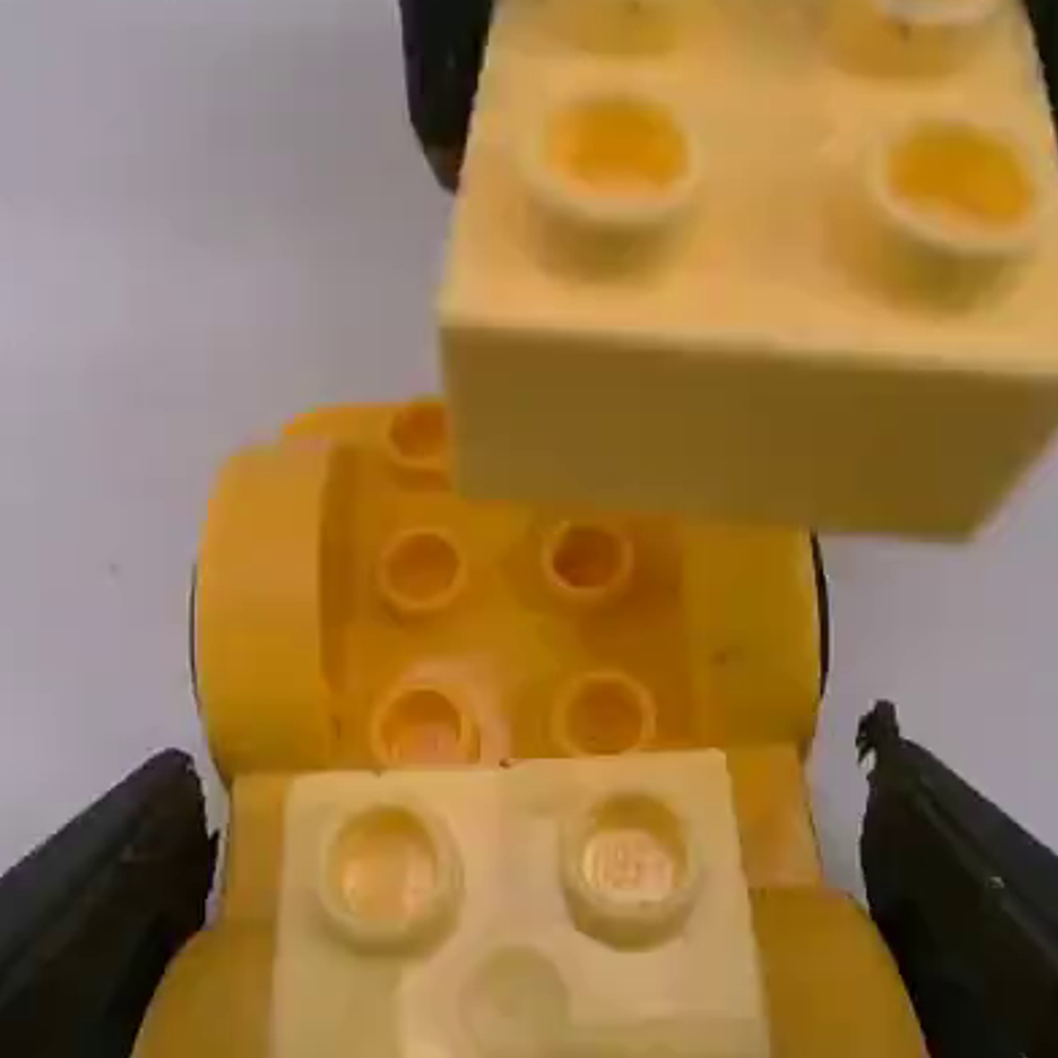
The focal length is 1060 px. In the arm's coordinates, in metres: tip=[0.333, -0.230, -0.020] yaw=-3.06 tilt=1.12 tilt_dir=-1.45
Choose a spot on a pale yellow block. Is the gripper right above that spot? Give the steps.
Pale yellow block: at (519, 924)
Where the gripper would land: (538, 805)
Error right in the picture: about 0.000 m
Error up in the picture: about -0.014 m
Picture right, in the arm's axes = (cos(yaw), sin(yaw)) = (cos(-3.06), sin(-3.06)) = (-0.997, -0.082)
Picture up, in the arm's axes = (-sin(yaw), cos(yaw)) = (0.082, -0.997)
Move = error right * picture right + error up * picture up = 0.000 * (-0.997, -0.082) + (-0.014) * (0.082, -0.997) = (-0.001, 0.014) m
New position = tip + move = (0.333, -0.230) + (-0.001, 0.014) = (0.332, -0.216) m
Distance to move = sqrt((-0.001)^2 + 0.014^2) = 0.014 m
Lined up (within 0.02 m)? 0.014 < 0.02, so yes
